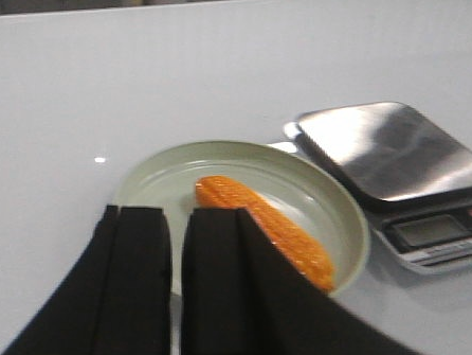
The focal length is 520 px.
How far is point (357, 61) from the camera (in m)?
0.736
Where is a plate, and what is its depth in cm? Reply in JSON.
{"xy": [300, 189], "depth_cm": 46.3}
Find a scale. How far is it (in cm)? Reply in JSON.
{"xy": [419, 185], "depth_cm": 43.3}
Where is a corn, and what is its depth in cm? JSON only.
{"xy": [215, 191], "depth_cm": 41.4}
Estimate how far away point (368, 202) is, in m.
0.421
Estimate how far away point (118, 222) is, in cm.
10.5
